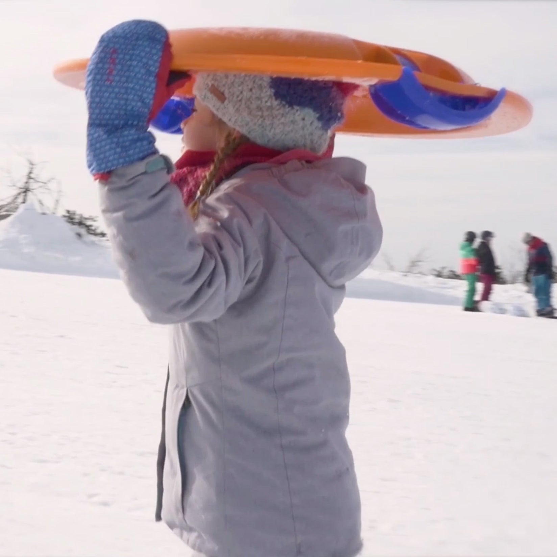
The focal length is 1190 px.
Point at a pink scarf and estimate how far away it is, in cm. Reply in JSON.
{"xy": [233, 164], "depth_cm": 156.2}
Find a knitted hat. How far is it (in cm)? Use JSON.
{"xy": [275, 108], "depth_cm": 154.1}
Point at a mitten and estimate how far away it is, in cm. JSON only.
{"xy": [127, 93], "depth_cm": 136.8}
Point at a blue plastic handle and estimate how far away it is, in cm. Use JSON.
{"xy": [430, 104], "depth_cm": 157.3}
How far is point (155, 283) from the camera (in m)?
1.382
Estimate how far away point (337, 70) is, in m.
1.436
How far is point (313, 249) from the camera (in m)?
1.541
